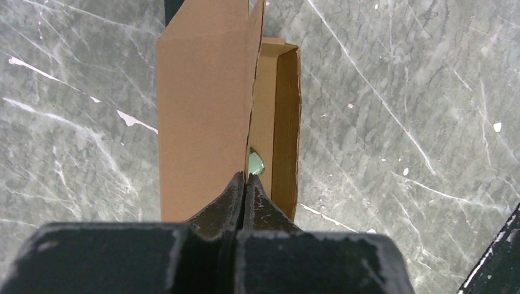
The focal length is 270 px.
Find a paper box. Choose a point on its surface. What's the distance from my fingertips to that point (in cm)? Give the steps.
Where the fingertips would meet: pixel (248, 179), depth ≈ 14.9 cm
Paper box: pixel (215, 68), depth ≈ 17.6 cm
Forward = object depth - fingertip depth = 17.6 - 14.9 = 2.7 cm
Right of the fingertips ≈ -2.3 cm
Down from the fingertips ≈ -7.1 cm
Distance = √(forward² + right² + down²) = √(2.7² + (-2.3)² + (-7.1)²) = 7.9 cm
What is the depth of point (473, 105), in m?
0.275
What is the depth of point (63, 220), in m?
0.283
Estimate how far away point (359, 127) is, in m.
0.275
